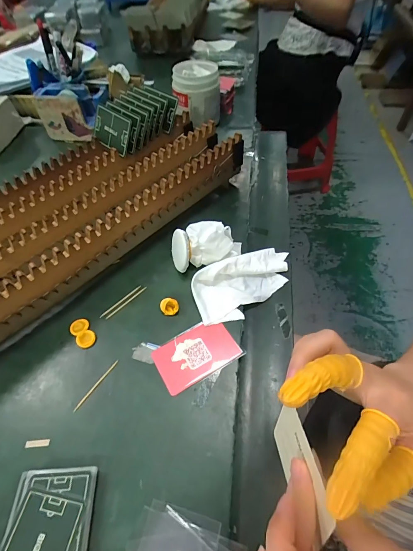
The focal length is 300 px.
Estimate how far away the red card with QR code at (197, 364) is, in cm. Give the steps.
Opposite edges: (160, 376), (230, 334)
True size ~ 8.9 cm
Apparent size = sqrt((230 - 160)**2 + (376 - 334)**2) = 82 px
Distance = focal length * true size / apparent size = 300 * 8.9 / 82 = 32.6 cm
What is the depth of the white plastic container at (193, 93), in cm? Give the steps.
Opposite edges: (196, 59), (196, 127)
True size ~ 13.9 cm
Apparent size = 127 - 59 = 68 px
Distance = focal length * true size / apparent size = 300 * 13.9 / 68 = 61.3 cm
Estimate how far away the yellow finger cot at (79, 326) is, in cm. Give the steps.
Opposite edges: (69, 332), (88, 321)
True size ~ 2.6 cm
Apparent size = sqrt((88 - 69)**2 + (332 - 321)**2) = 22 px
Distance = focal length * true size / apparent size = 300 * 2.6 / 22 = 35.5 cm
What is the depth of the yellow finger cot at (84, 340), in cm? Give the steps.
Opposite edges: (75, 339), (96, 339)
True size ~ 2.4 cm
Apparent size = 96 - 75 = 21 px
Distance = focal length * true size / apparent size = 300 * 2.4 / 21 = 34.3 cm
